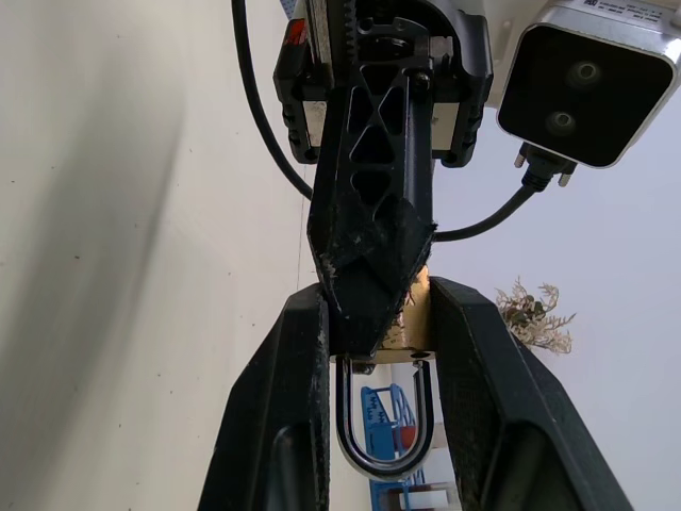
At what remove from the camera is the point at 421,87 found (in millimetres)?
105

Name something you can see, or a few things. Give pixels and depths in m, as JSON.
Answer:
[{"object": "silver shackle", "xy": [385, 467], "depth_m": 0.091}]

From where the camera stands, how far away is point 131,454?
0.621 feet

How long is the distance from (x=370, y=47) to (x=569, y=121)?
72mm

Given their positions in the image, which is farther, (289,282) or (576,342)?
(576,342)

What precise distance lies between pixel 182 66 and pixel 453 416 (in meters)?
0.311

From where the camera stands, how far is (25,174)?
17.0 cm

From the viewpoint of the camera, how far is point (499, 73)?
137 mm

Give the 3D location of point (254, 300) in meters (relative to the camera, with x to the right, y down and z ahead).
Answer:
(-0.065, 0.036, 0.336)

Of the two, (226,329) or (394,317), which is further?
(226,329)

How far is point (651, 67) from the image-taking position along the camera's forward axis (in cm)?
11.3

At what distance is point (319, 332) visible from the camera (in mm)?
74

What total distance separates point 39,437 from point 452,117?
182mm

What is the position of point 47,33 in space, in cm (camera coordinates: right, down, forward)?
(-13.6, -10.4, 19.4)

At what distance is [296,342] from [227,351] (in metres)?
0.226

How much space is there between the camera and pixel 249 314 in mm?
321

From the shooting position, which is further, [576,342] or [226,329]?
[576,342]

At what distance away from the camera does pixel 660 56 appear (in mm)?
112
